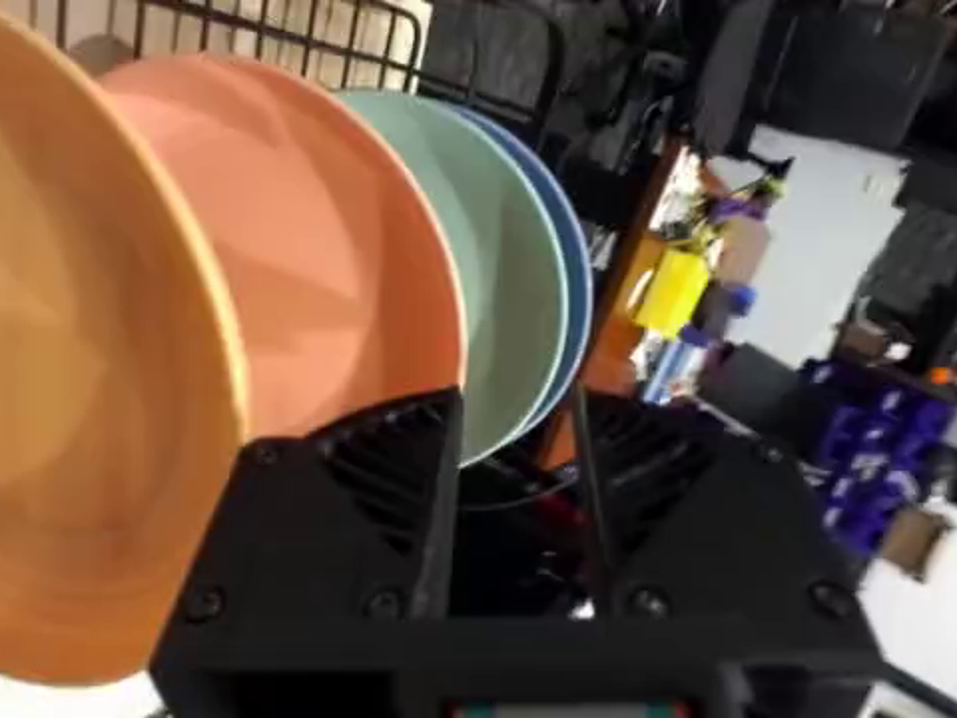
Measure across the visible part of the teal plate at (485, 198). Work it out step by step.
Real size ≈ 14.3 cm
Opposite edges: (426, 100), (531, 416)
Apparent size = √((531 - 426)² + (416 - 100)²) = 333 px
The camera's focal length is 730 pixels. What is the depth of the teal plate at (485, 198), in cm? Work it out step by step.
Distance from the camera = focal length · real size / apparent size = 730 · 14.3 / 333 = 31.3 cm
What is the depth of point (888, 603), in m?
4.54
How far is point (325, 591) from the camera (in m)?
0.11
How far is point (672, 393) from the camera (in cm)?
237.8
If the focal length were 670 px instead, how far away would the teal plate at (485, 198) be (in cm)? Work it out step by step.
Distance from the camera = focal length · real size / apparent size = 670 · 14.3 / 333 = 28.8 cm
